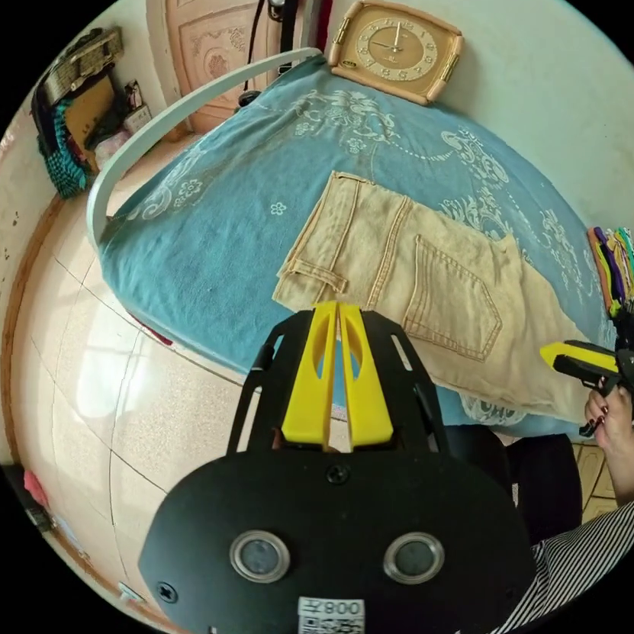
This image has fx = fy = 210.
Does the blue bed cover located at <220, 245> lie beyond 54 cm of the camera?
no
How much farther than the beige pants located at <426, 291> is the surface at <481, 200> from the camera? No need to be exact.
11 cm
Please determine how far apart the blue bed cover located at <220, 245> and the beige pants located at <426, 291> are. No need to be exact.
32 cm
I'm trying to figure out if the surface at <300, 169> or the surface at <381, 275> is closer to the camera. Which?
the surface at <381, 275>
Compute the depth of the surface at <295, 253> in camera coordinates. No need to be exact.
28 cm
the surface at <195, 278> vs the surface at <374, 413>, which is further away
the surface at <195, 278>
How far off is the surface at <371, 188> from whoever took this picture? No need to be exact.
31 cm
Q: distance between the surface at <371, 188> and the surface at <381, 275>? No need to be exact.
16 cm
